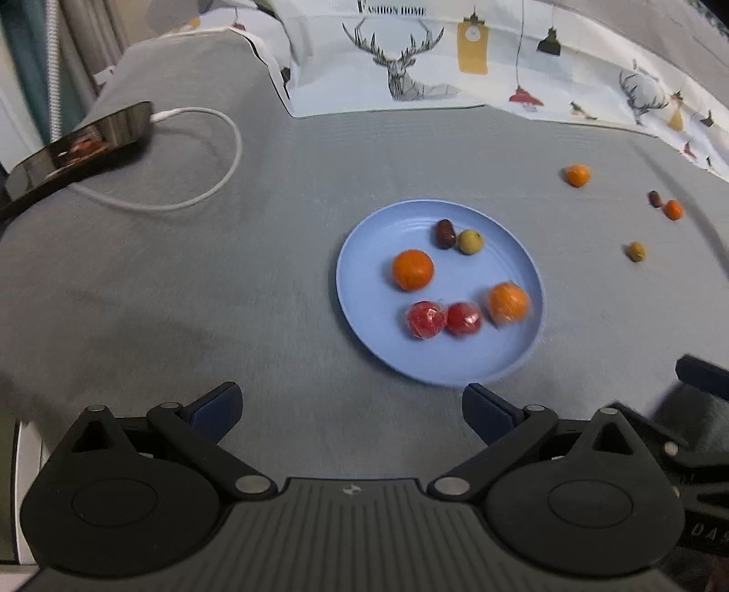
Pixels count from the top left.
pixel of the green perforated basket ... not visible
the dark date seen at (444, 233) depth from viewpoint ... 329 mm
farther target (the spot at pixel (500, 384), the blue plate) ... the blue plate
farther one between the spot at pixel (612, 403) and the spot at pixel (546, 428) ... the spot at pixel (612, 403)
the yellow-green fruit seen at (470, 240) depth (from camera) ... 323 mm
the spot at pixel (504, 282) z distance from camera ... 315 mm
